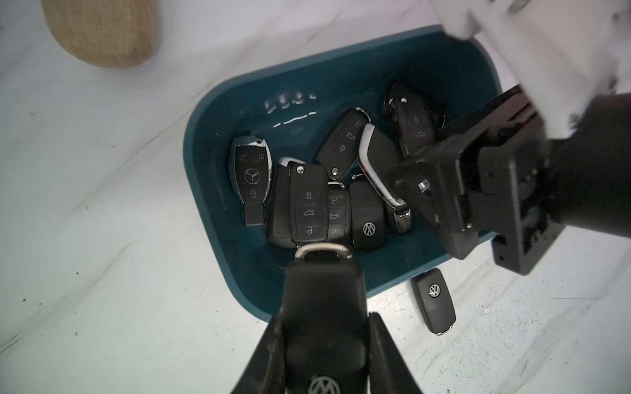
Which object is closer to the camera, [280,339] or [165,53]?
[280,339]

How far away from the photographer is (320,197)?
185 mm

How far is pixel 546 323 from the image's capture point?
0.909 ft

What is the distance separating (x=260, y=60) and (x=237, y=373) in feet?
0.90

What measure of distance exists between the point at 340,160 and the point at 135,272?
0.657 feet

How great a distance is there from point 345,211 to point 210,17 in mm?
198

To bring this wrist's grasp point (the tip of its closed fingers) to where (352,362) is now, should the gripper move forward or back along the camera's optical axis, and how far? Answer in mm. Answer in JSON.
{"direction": "back", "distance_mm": 18}

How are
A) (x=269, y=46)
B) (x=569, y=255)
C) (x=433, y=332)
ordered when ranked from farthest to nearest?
(x=569, y=255)
(x=433, y=332)
(x=269, y=46)

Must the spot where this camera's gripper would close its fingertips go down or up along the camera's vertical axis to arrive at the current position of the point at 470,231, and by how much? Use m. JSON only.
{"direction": "up", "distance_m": 0.032}

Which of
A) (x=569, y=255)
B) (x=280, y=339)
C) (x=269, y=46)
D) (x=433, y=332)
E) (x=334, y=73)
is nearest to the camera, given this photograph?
(x=280, y=339)

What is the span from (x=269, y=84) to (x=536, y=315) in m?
0.39

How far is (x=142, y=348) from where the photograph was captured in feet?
0.63

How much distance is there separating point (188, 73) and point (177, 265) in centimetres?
15.8

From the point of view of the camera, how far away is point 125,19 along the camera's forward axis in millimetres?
156

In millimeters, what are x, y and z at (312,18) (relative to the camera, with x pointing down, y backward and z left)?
(-158, -208, 8)

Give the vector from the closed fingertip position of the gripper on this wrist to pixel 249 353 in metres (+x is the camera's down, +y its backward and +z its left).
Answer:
(0.090, -0.115, 0.068)

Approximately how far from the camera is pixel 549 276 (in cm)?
27.5

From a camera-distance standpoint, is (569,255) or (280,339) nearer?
(280,339)

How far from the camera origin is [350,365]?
0.254 ft

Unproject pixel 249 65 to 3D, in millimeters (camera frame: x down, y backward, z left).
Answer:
(-111, -200, 64)

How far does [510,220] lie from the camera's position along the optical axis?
9.9 cm

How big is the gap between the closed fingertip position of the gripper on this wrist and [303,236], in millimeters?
90

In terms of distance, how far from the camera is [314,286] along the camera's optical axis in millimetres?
88

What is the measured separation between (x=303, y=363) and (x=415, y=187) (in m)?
0.13

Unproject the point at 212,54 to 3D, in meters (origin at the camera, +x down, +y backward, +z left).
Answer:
(-0.116, -0.194, 0.095)

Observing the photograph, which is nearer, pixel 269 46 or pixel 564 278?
pixel 269 46

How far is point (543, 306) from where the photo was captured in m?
0.28
